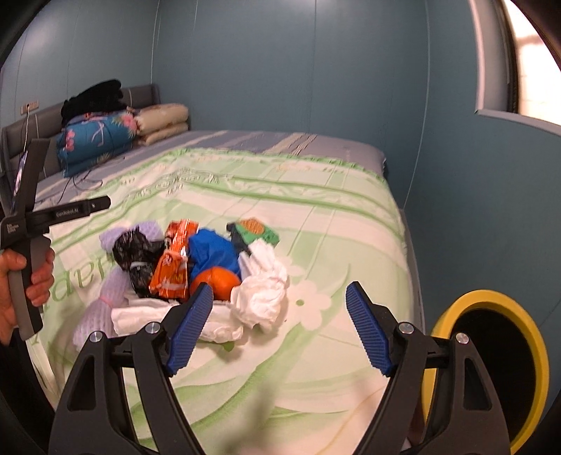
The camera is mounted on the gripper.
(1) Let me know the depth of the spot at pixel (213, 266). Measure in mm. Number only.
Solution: 248
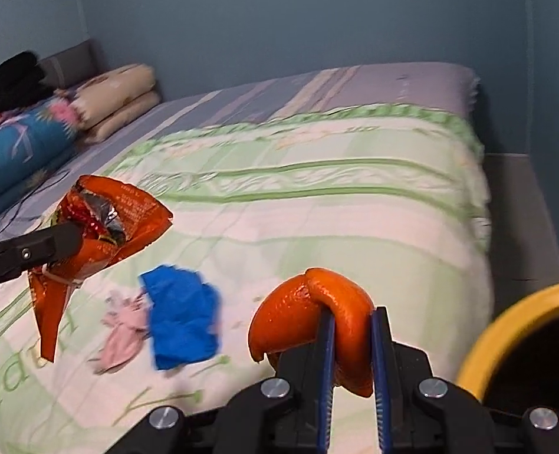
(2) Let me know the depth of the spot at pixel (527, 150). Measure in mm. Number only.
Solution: 1400
